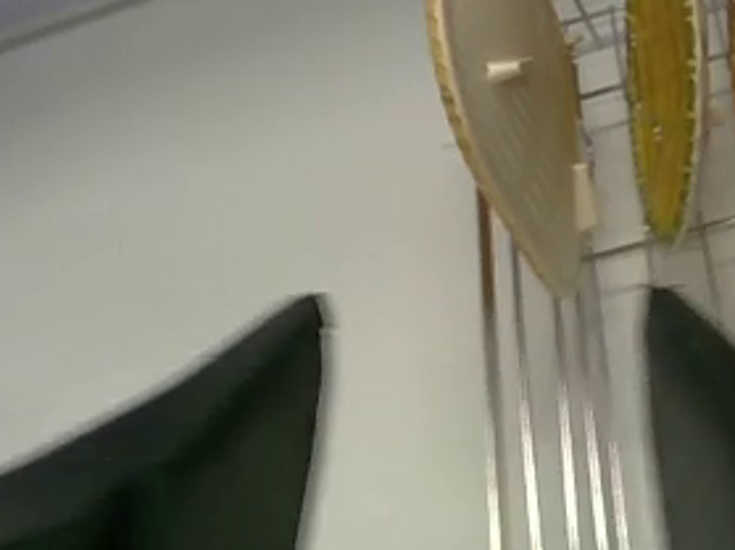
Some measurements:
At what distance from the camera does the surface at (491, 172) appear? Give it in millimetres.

387 mm

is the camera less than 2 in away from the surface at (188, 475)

no

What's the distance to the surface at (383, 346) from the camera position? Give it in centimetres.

59.5 cm

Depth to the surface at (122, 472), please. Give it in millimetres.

88 mm

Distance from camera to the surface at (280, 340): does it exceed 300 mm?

no

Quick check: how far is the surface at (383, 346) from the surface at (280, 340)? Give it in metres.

0.470 m

